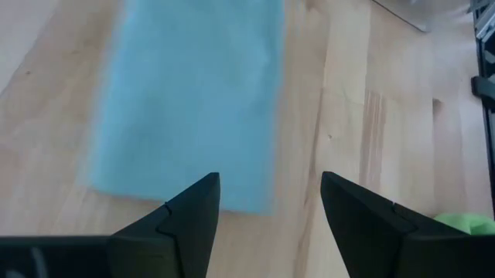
Along the approach vector, what's the offset from the TCP to the light blue towel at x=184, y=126? Answer: approximately 2.2 inches
does the gripper's pointing line pass within 1 inch of the light blue towel
Yes or no? Answer: no
